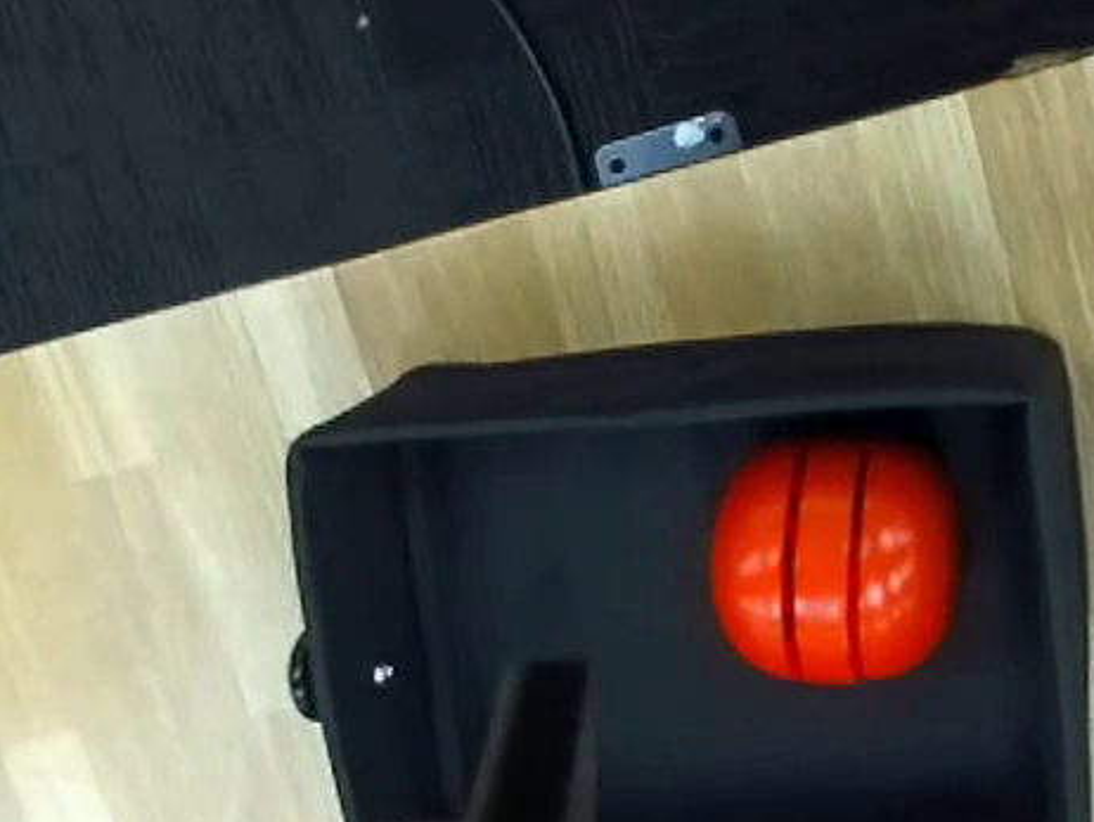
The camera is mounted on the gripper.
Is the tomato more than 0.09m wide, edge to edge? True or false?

False.

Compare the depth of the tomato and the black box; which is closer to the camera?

The tomato.

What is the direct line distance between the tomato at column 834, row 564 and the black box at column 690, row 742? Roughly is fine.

0.09m.

